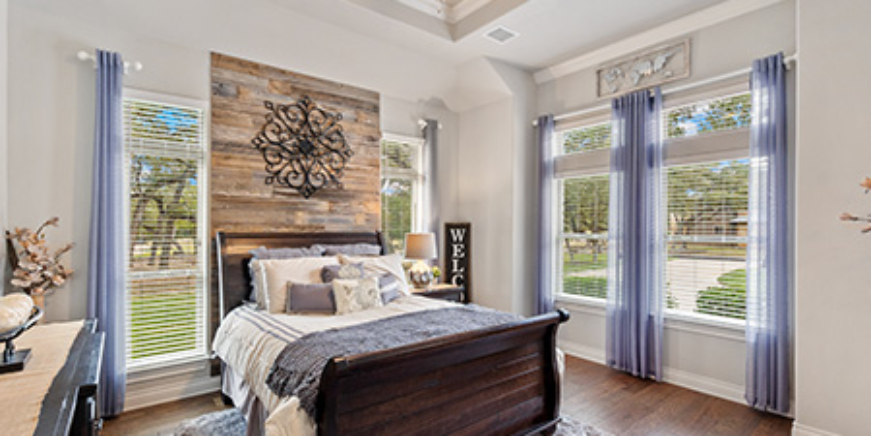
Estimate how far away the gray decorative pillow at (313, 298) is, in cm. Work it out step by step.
Opposite edges: (286, 299), (334, 300)
True size: about 34.4 cm
Apparent size = sqrt((334 - 286)^2 + (300 - 299)^2) = 48 px
Focal length: about 420 px
Distance = focal length * true size / apparent size = 420 * 34.4 / 48 = 301.0 cm
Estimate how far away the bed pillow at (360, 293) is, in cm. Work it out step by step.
Opposite edges: (334, 297), (380, 292)
True size: about 34.4 cm
Apparent size = sqrt((380 - 334)^2 + (297 - 292)^2) = 46 px
Distance = focal length * true size / apparent size = 420 * 34.4 / 46 = 314.1 cm
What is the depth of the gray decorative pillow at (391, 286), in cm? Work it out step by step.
Opposite edges: (385, 273), (393, 301)
True size: about 23.6 cm
Apparent size = sqrt((393 - 385)^2 + (301 - 273)^2) = 29 px
Distance = focal length * true size / apparent size = 420 * 23.6 / 29 = 341.8 cm
